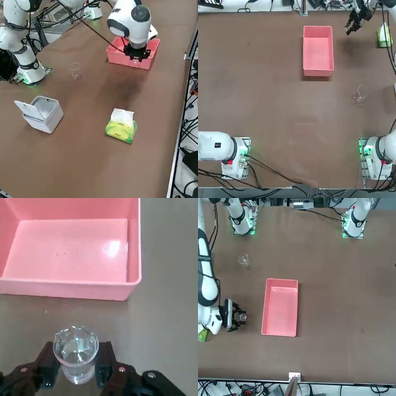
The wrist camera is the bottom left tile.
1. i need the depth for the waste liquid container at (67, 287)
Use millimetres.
around 272 millimetres
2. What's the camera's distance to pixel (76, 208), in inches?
around 15.3 inches
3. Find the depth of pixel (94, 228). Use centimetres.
around 40.9 centimetres
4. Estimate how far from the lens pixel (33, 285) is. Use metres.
around 0.271 metres
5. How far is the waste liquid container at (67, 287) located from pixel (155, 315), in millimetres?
around 184 millimetres
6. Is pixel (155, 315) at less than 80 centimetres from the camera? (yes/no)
yes
